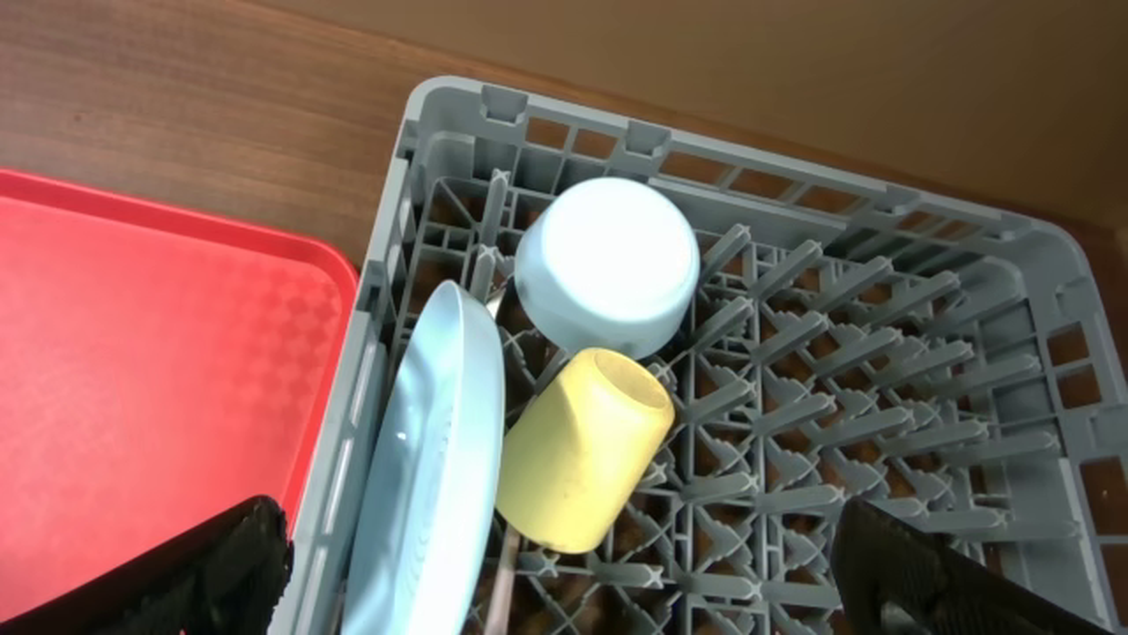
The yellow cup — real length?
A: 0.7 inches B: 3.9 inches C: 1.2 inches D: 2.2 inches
B
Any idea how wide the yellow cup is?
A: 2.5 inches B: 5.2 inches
A
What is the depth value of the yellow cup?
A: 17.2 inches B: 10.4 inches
B
